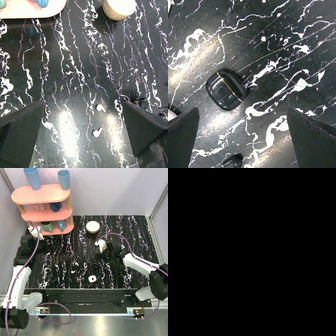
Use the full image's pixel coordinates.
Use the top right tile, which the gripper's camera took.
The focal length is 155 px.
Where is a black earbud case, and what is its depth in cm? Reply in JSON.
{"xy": [226, 90], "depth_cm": 19.6}
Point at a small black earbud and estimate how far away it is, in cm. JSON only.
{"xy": [233, 162], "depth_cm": 22.3}
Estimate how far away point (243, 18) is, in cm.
20.6
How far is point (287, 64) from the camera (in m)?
0.209
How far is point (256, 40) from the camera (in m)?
0.208
